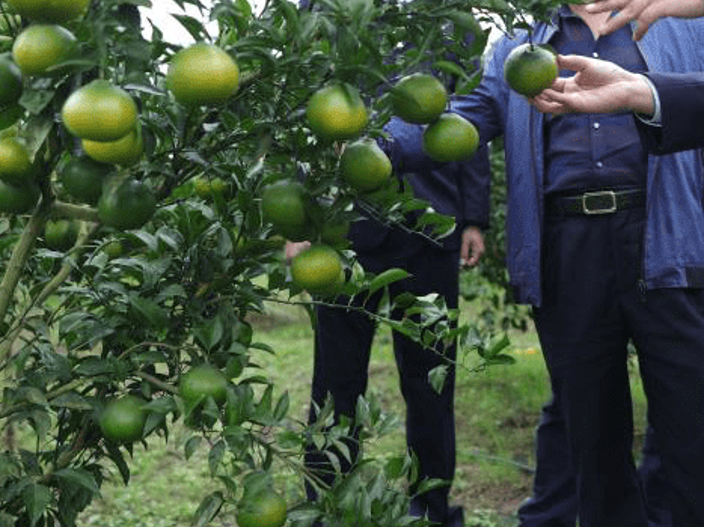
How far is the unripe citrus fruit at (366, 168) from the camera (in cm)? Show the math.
Opposite edges: (366, 138), (366, 192)
True span ~ 8.2 cm
Apparent span = 192 - 138 = 54 px
Focal length ~ 1110 px
Depth = focal length * true span / apparent span = 1110 * 8.2 / 54 = 168.6 cm
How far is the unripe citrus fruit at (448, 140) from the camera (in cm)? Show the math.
Opposite edges: (423, 138), (479, 138)
True span ~ 9.1 cm
Apparent span = 479 - 423 = 56 px
Depth = focal length * true span / apparent span = 1110 * 9.1 / 56 = 180.4 cm
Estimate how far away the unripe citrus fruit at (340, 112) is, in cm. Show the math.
Opposite edges: (305, 112), (368, 112)
True span ~ 8.6 cm
Apparent span = 368 - 305 = 63 px
Depth = focal length * true span / apparent span = 1110 * 8.6 / 63 = 151.5 cm
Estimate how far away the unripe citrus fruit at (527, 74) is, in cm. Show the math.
Opposite edges: (503, 71), (558, 71)
True span ~ 9.8 cm
Apparent span = 558 - 503 = 55 px
Depth = focal length * true span / apparent span = 1110 * 9.8 / 55 = 197.8 cm
